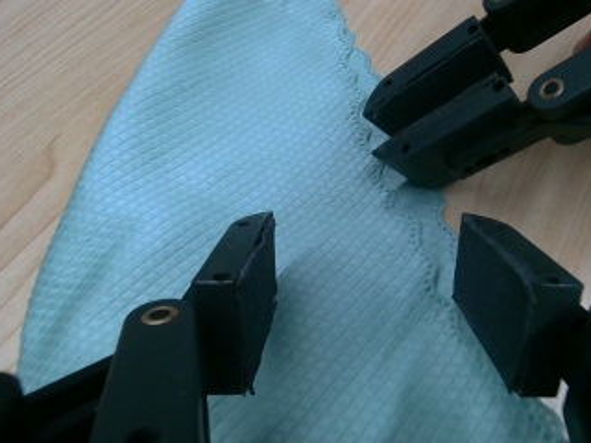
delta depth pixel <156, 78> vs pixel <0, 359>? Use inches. by 0.9 inches
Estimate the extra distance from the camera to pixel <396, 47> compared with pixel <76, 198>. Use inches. by 1.6 inches
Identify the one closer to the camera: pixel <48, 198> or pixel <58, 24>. Pixel <48, 198>, it seems.
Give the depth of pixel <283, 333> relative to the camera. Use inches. 3.7 inches or so.
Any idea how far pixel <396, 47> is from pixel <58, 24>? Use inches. They're about 6.0 inches apart.
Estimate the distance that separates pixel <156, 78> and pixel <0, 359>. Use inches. 3.8 inches or so.
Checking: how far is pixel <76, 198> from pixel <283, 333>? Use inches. Straight line: 2.9 inches.
